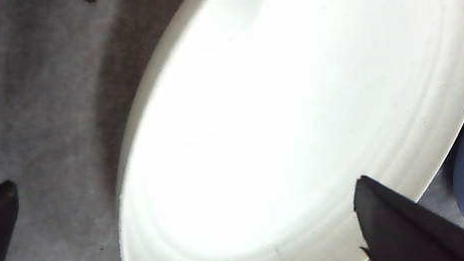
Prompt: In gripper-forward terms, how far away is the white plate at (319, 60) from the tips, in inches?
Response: Approx. 3.4 inches

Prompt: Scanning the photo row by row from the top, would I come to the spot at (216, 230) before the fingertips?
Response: No

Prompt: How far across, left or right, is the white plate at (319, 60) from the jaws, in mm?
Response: Right by 56 millimetres

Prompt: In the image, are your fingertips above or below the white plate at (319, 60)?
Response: Below

